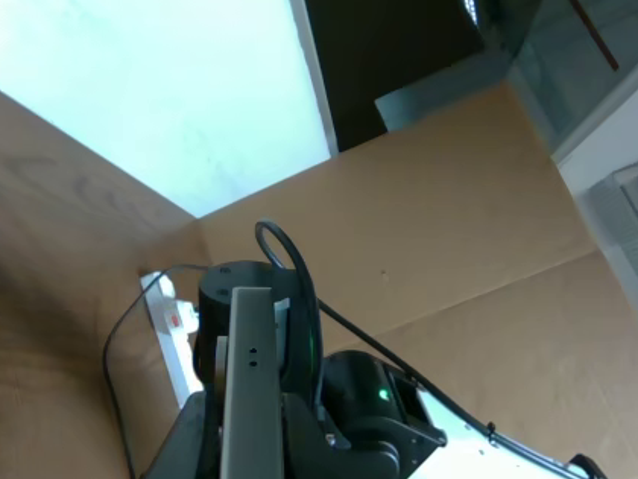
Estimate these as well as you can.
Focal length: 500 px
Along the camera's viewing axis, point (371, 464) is 28.9 cm out.
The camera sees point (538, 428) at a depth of 97.1 cm.
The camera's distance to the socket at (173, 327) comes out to 69.3 cm.
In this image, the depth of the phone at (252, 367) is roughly 9.0 cm.
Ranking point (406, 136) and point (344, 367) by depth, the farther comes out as point (406, 136).
